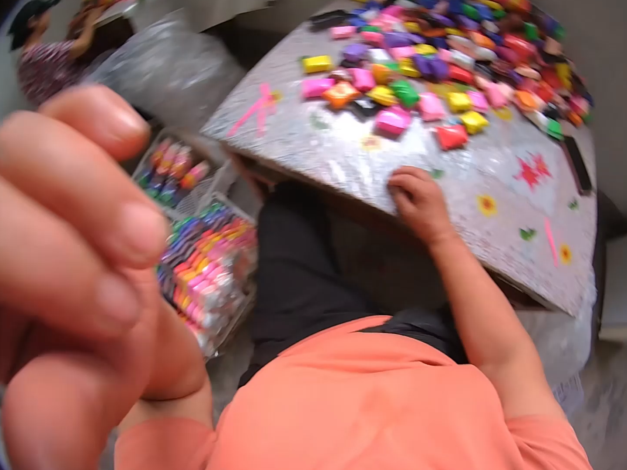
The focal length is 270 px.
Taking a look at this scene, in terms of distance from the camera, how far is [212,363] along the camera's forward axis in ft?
3.221

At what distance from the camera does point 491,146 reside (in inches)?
17.94

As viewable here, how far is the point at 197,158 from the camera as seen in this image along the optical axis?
1.182 metres

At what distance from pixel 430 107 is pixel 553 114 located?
44.0 centimetres

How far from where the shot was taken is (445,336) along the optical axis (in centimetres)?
34.2

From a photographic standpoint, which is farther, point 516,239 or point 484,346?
point 516,239

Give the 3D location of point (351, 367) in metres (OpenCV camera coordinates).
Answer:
(0.034, 0.130, 0.240)

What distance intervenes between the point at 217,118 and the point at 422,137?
43.3 cm

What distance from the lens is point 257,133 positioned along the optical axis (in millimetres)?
502

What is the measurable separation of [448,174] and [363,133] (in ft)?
0.578

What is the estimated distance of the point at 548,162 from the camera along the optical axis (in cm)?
44.2

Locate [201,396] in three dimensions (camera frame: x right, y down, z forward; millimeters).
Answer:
(-125, 168, 231)

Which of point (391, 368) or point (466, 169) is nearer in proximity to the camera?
point (391, 368)

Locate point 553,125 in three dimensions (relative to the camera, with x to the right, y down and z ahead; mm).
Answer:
(617, -306, 449)

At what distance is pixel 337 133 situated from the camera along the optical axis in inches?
18.95

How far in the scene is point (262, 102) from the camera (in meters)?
0.518

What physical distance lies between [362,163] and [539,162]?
0.435 metres

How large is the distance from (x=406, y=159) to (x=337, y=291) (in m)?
0.276

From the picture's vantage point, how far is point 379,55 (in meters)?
0.507

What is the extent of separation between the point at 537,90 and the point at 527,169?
0.286 metres
